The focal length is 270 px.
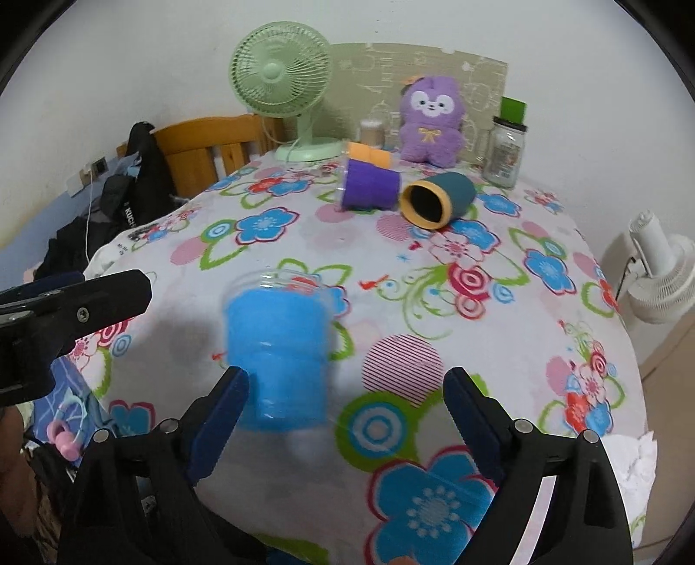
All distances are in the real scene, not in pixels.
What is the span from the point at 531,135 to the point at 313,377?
689 millimetres

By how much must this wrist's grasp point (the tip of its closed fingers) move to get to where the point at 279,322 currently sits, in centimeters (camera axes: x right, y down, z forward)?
(-3.6, -2.3, 1.1)

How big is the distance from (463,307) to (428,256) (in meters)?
0.075

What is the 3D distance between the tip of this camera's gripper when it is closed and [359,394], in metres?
0.052

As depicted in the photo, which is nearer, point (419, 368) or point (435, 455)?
point (435, 455)

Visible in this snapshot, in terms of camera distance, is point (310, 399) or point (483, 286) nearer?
point (310, 399)

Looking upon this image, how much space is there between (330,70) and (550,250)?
477 millimetres

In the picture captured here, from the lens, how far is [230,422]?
85 mm

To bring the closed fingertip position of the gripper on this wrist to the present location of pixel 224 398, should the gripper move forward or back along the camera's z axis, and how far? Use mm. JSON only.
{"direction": "back", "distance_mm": 44}

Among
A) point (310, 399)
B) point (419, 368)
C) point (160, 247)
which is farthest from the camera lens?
point (160, 247)

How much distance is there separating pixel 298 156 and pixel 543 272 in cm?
51.2

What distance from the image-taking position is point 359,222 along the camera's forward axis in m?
0.324

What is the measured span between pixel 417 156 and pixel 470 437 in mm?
549

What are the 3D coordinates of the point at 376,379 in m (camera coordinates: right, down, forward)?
(0.022, 0.057, 0.180)

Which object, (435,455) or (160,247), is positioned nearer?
(435,455)

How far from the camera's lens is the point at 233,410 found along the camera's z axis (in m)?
0.090

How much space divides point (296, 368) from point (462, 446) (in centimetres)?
11.7

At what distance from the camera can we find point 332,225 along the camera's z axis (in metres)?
0.320

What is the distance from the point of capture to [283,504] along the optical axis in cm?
11.9

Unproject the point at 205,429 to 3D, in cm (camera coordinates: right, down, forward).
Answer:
(-4.4, 4.1, 6.8)

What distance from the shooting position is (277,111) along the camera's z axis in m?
0.437

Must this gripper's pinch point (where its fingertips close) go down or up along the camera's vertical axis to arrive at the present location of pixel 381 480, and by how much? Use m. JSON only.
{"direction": "down", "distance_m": 0.071}

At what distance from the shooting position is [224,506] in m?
0.114

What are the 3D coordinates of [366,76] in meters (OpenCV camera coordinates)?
(0.050, -0.527, 0.478)

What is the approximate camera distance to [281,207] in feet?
1.193

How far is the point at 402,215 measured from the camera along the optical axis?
0.335 metres

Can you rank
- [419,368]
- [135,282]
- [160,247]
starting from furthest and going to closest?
[160,247], [419,368], [135,282]
